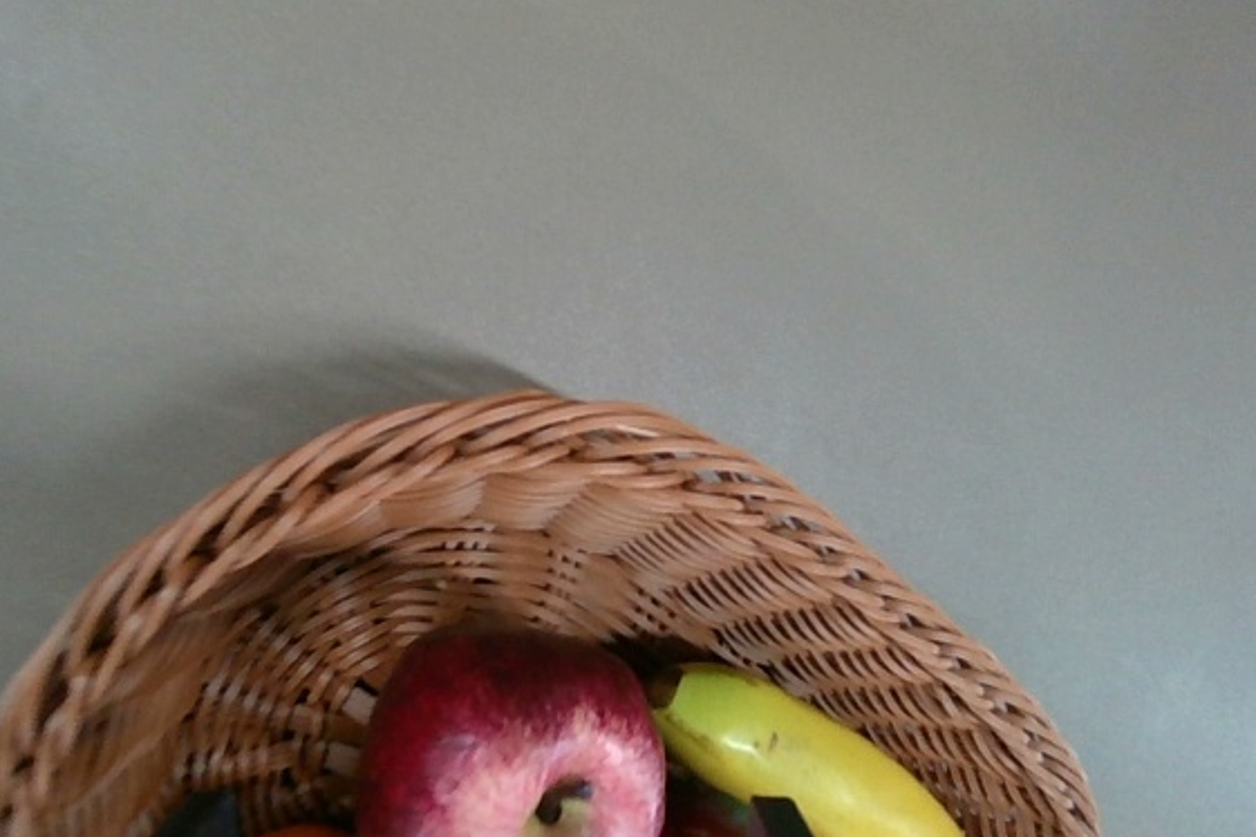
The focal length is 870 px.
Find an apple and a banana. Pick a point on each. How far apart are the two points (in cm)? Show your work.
Apple: at (511, 755), depth ≈ 17.4 cm
Banana: at (735, 730), depth ≈ 24.8 cm
Offset in the image plane ≈ 6.2 cm
Depth offset = 24.8 − 17.4 = 7.4 cm
Straight-line distance = √(offset in the image plane² + depth offset²) = √(6.2² + 7.4²) = 9.7 cm
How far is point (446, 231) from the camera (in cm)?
23.4
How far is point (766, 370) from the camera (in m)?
0.271
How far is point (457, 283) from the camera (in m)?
0.238
